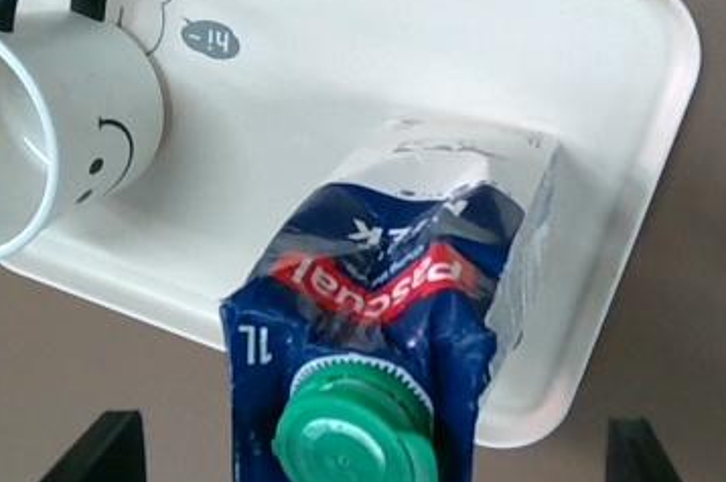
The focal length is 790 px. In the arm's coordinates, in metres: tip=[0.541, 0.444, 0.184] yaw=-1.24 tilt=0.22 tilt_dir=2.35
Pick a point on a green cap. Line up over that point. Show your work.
Green cap: at (351, 442)
Going straight down, the gripper lands at: (383, 436)
Error right in the picture ≈ -0.003 m
Error up in the picture ≈ 0.005 m
Picture right, in the arm's axes = (cos(yaw), sin(yaw)) = (cos(-1.24), sin(-1.24)) = (0.325, -0.946)
Picture up, in the arm's axes = (-sin(yaw), cos(yaw)) = (0.946, 0.325)
Move = error right × picture right + error up × picture up = -0.003 × (0.325, -0.946) + 0.005 × (0.946, 0.325) = (0.004, 0.004) m
Goal = tip + move = (0.541, 0.444) + (0.004, 0.004) = (0.545, 0.448) m
Distance to move = √(0.004² + 0.004²) = 0.006 m
Lined up already (within 0.02 m)? 0.006 < 0.02, so yes
